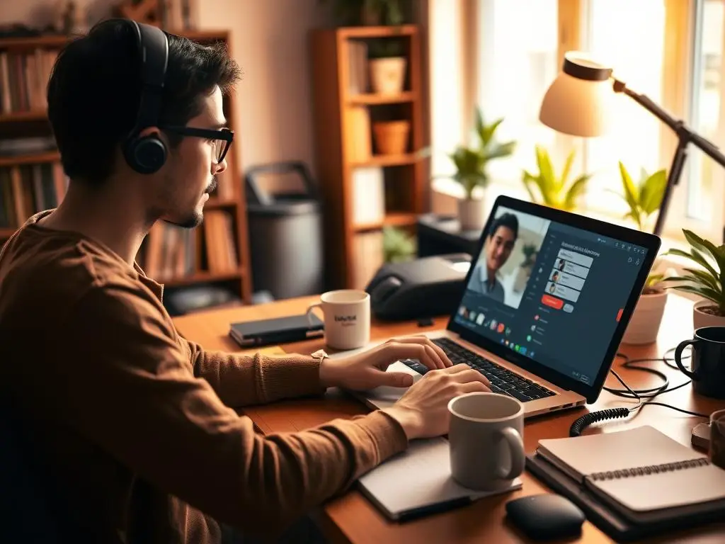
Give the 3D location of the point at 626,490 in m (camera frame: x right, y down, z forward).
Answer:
(0.31, 0.25, 1.02)

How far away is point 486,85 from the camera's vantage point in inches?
144

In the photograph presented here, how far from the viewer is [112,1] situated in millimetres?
3527

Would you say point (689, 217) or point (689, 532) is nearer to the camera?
point (689, 532)

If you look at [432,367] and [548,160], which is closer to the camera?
[432,367]

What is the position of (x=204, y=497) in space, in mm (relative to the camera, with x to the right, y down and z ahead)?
(-183, 261, 1011)

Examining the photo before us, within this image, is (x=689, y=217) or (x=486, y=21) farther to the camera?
(x=486, y=21)

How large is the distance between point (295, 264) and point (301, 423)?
93.7 inches

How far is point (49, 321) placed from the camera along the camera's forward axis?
101cm

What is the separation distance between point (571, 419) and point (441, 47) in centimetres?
262

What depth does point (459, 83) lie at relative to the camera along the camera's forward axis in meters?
3.73

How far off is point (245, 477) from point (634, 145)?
2.22m

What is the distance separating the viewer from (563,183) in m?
2.20

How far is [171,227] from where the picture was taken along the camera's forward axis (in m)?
3.50

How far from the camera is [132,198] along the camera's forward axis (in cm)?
117

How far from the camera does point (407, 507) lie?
103 centimetres

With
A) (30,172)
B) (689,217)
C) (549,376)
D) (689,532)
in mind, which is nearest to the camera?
(689,532)

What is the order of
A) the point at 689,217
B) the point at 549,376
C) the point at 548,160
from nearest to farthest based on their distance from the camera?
the point at 549,376 < the point at 548,160 < the point at 689,217

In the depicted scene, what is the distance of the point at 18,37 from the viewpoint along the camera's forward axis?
10.5 ft

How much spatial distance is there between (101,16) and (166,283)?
1105 mm

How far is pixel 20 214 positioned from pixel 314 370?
2347 millimetres

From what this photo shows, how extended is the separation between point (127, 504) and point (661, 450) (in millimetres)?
695

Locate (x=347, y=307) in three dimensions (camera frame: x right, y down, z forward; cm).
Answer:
(-3, 6, 160)
